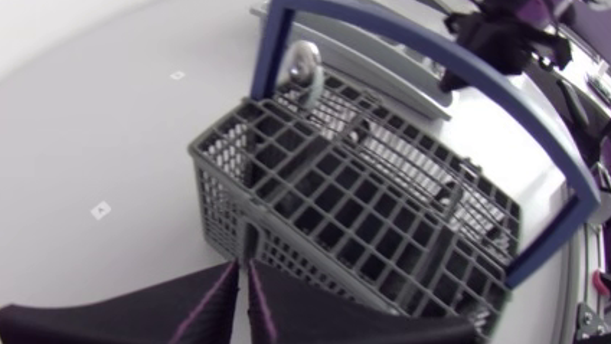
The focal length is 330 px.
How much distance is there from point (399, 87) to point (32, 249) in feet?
1.626

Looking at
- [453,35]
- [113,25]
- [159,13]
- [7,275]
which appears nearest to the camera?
[7,275]

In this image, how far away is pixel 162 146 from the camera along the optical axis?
33.9cm

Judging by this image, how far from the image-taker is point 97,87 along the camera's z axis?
382mm

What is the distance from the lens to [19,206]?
0.809 ft

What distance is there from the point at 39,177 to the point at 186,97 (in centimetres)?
21.3

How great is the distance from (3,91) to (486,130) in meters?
0.806

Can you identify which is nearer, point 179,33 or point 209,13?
point 179,33

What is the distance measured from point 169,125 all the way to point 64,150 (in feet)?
0.440

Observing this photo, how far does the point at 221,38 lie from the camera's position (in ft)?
1.675

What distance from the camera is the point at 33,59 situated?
40.4cm

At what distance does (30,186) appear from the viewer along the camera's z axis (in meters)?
0.265

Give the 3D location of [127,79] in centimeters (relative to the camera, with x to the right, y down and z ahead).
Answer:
(-24.9, -13.5, 40.2)

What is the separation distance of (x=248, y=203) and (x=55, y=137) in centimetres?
30.5

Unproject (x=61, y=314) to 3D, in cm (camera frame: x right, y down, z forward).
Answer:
(-3.8, 2.3, 3.8)

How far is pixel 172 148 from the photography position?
34.0cm

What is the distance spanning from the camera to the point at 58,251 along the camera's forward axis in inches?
9.21

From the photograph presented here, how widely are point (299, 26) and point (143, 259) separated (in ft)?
1.279

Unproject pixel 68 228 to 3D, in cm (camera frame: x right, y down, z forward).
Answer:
(-22.6, 5.4, 25.1)

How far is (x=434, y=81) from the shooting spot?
494 mm

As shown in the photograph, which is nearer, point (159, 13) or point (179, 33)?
point (179, 33)

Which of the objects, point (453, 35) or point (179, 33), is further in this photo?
point (179, 33)

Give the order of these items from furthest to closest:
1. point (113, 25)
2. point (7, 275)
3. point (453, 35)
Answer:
point (113, 25) > point (453, 35) > point (7, 275)
